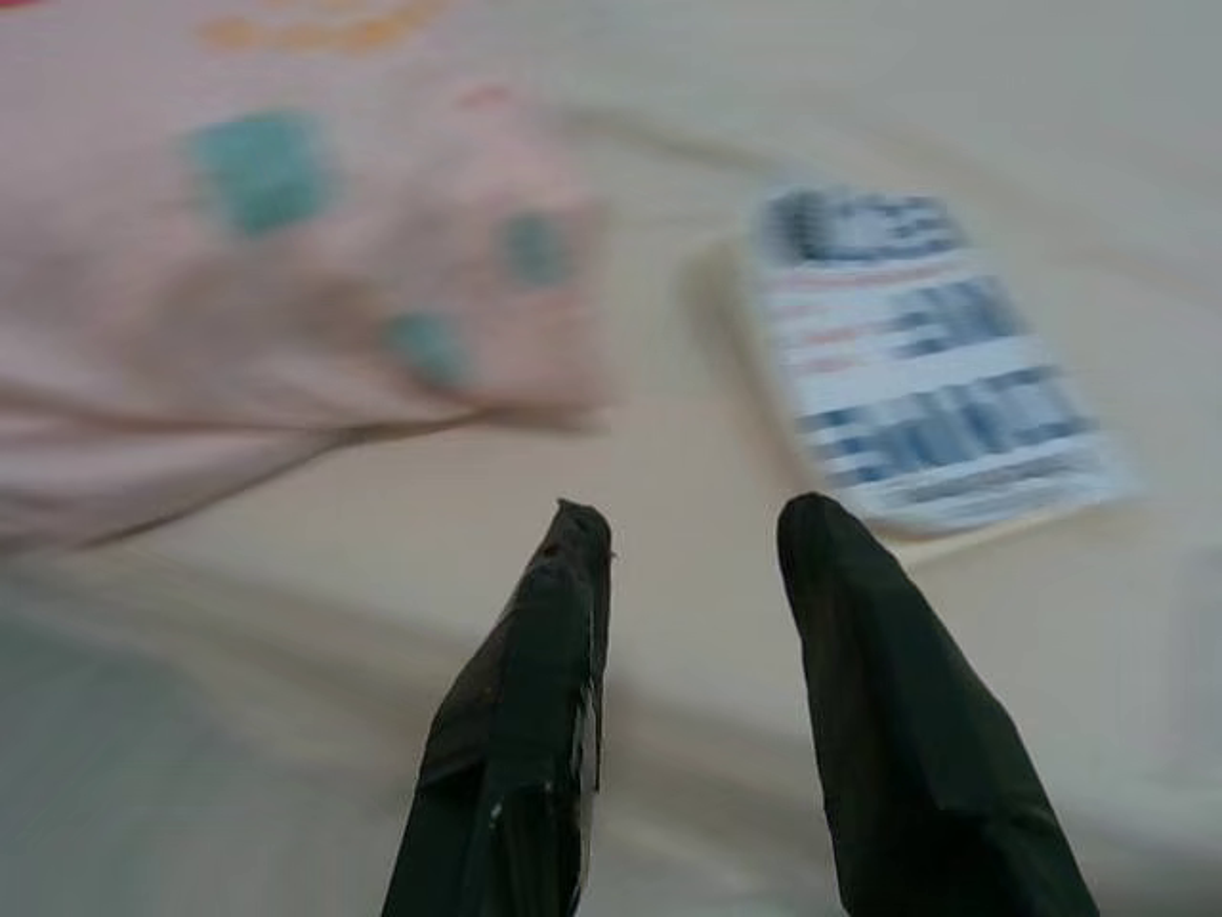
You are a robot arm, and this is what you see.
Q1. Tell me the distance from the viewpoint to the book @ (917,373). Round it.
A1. 14 in.

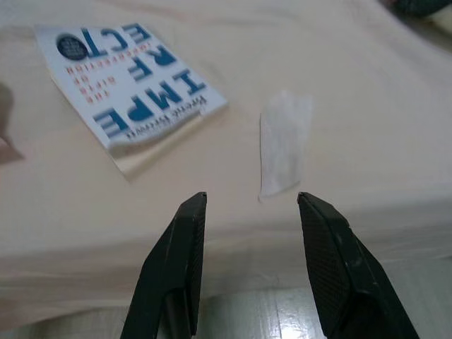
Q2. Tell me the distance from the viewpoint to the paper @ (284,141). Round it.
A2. 12 in.

